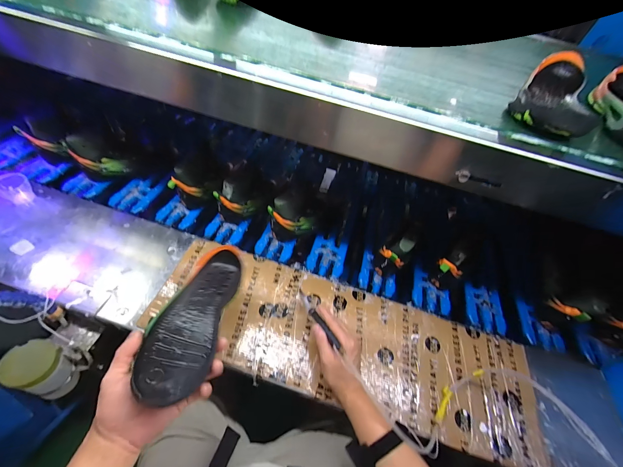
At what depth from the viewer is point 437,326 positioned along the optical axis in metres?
0.614

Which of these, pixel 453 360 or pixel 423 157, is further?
pixel 423 157

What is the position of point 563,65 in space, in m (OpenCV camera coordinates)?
(0.490, -0.326, 0.523)

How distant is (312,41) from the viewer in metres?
0.523

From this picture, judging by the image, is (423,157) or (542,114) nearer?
(542,114)

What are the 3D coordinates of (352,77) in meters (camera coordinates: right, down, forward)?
(0.066, -0.253, 0.437)

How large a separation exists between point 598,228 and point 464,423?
58.2 centimetres

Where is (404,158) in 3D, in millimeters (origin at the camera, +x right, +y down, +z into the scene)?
(318, -255, 923)

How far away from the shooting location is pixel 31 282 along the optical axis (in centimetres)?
55.5

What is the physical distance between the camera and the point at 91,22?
1.448 ft

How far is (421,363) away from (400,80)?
1.800 feet

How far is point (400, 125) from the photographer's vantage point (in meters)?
0.903

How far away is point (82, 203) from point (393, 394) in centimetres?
85.1

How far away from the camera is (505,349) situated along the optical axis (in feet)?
2.014

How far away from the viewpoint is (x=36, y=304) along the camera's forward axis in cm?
48.0

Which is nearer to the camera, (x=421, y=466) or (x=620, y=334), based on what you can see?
(x=421, y=466)

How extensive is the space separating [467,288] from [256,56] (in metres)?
0.762

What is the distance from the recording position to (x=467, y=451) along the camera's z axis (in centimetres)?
47.9

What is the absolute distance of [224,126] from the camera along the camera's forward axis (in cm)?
101.8

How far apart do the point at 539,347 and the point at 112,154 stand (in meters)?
1.278

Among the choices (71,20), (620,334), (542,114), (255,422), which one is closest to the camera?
(542,114)

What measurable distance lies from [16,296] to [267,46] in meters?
0.603

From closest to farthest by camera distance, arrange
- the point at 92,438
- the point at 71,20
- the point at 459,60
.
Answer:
the point at 92,438, the point at 71,20, the point at 459,60
